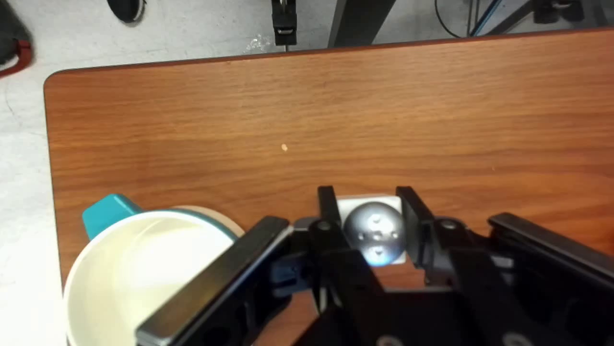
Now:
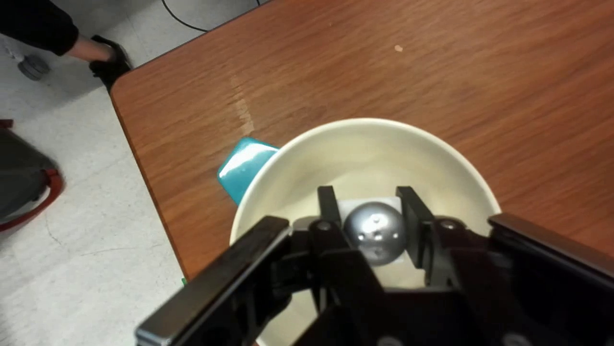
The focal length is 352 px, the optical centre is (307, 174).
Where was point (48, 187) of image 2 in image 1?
[16, 56]
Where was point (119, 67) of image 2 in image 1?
out of view
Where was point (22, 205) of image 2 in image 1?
out of view
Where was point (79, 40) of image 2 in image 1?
out of view
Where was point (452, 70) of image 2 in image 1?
[318, 182]
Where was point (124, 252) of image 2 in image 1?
hidden
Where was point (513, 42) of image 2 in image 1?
[373, 180]
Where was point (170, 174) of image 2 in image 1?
[71, 171]
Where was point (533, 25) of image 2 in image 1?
[393, 173]
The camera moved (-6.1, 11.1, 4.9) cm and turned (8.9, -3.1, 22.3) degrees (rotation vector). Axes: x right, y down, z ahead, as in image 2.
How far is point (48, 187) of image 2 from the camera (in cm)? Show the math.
Same point in image 1: (16, 56)
Lens distortion: small
Corrected for the turn = (16, 56) rotated by (-8.9, 3.1, -22.3) degrees = (39, 224)
Parallax in y = 224 − 187 = 37 px
Pixels from centre = 224 − 174 = 50 px
Depth = (focal length × move down − pixels from centre × move ahead) ÷ parallax = (352 × 11.1 − 50 × 4.9) ÷ 37 = (3907.2 − 245) ÷ 37 = 3662.2 ÷ 37 = 99.0 cm
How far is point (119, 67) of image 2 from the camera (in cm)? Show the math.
Same point in image 1: out of view, so can't triangulate
Depth by eye ≈ 100.5 cm
